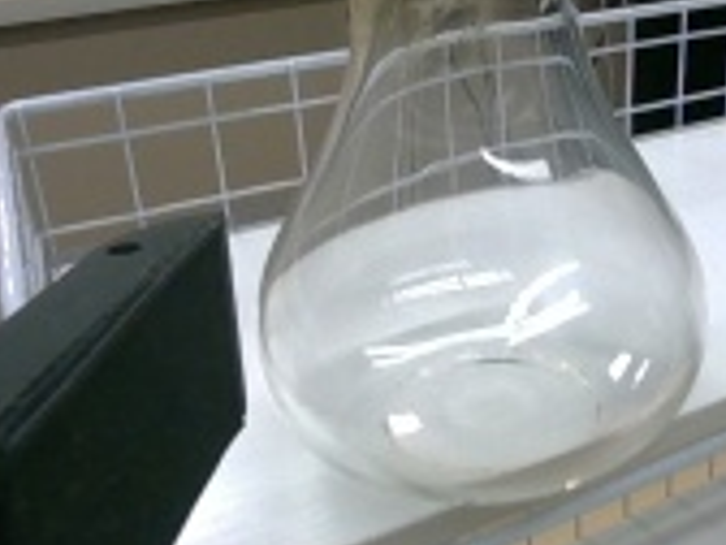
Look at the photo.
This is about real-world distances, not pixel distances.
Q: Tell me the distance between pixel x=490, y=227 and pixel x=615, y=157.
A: 2.7 cm
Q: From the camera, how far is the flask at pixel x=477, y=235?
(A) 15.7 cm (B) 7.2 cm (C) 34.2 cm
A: (A) 15.7 cm
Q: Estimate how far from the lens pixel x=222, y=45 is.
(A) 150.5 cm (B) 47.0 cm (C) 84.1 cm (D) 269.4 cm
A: (A) 150.5 cm
